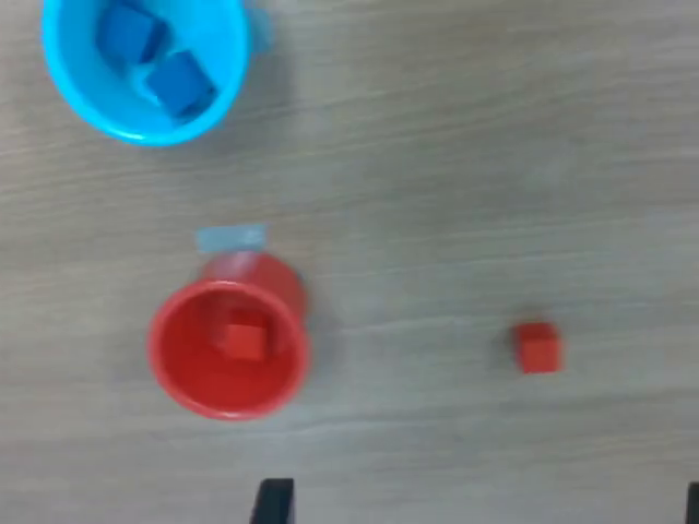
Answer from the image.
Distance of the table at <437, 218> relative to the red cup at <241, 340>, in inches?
about 6.0 inches
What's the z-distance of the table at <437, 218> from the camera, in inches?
about 17.1 inches
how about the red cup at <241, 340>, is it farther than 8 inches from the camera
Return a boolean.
true
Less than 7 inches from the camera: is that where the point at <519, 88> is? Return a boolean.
false
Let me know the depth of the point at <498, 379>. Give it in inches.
about 18.9 inches
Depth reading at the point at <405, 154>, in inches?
about 16.5 inches
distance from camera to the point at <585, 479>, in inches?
about 20.2 inches
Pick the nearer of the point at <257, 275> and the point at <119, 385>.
the point at <257, 275>
